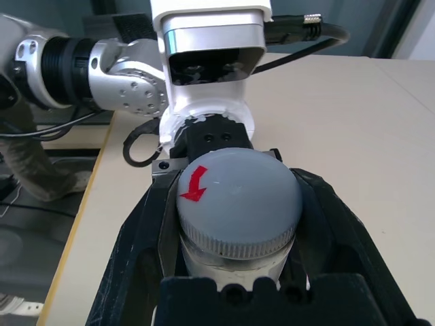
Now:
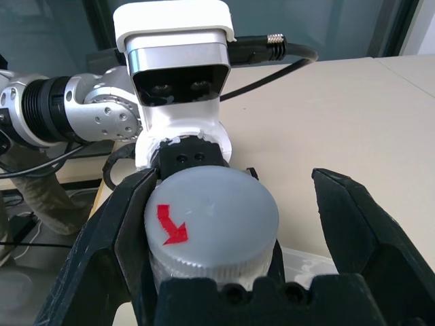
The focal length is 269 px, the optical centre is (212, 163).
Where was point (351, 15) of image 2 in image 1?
[352, 11]
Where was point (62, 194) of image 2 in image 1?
[45, 160]
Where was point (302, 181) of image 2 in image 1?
hidden
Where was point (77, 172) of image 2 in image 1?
[62, 139]
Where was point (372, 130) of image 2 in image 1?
[362, 128]
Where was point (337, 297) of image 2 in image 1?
on the gripper
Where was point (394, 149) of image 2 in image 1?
[381, 148]
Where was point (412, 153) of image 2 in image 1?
[397, 154]
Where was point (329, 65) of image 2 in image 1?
[328, 60]
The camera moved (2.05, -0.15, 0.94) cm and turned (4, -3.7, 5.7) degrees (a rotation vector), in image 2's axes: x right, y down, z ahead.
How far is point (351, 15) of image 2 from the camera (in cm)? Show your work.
Match in image 1: (352, 11)
Lens distortion: small
Corrected for the turn = (352, 11) rotated by (-4, 3.7, -5.7) degrees = (354, 17)
Shift in x = 354 − 351 = 3 px, too small to triangulate
Depth ≈ 131.1 cm
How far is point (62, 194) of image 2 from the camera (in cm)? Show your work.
Match in image 1: (45, 160)
Lens distortion: small
Corrected for the turn = (45, 160) rotated by (-4, 3.7, -5.7) degrees = (69, 194)
Shift in x = 69 − 62 = 7 px, too small to triangulate
Depth ≈ 91.2 cm
